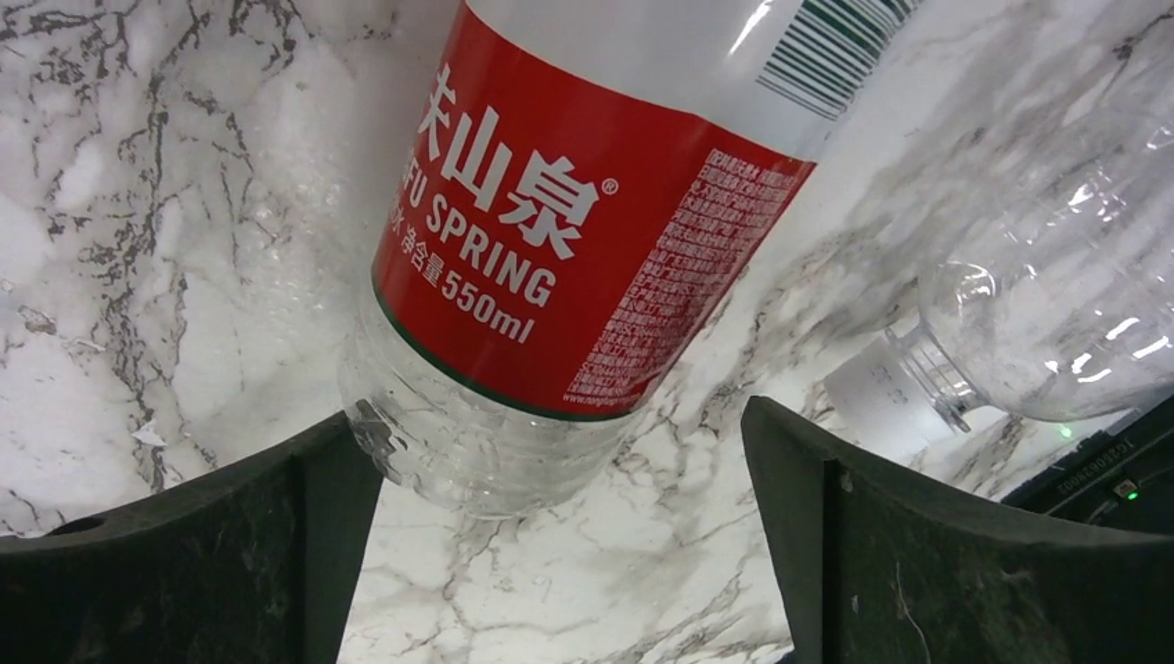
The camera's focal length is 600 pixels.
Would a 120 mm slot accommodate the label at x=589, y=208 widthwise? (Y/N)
Y.
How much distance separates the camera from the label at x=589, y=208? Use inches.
3.2 in.
